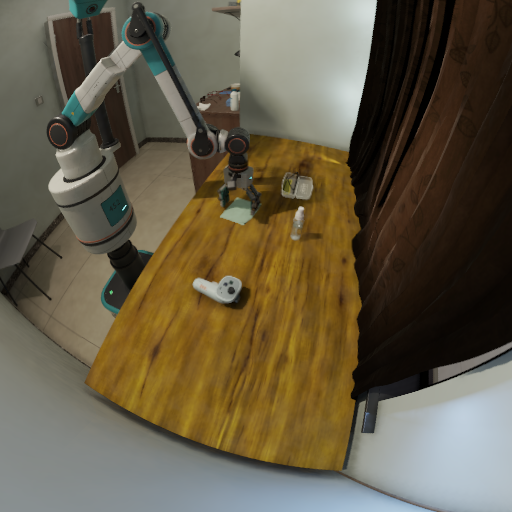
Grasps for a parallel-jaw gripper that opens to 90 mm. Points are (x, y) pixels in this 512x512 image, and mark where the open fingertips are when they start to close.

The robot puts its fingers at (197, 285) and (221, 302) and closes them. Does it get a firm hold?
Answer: No

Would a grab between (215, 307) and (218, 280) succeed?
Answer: Yes

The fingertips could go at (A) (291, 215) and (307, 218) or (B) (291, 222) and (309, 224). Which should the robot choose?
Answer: A

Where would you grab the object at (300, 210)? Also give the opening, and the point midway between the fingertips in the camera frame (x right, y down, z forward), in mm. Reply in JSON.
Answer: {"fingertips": [[290, 216], [308, 217]], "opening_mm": 54, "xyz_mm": [132, -118, 695]}

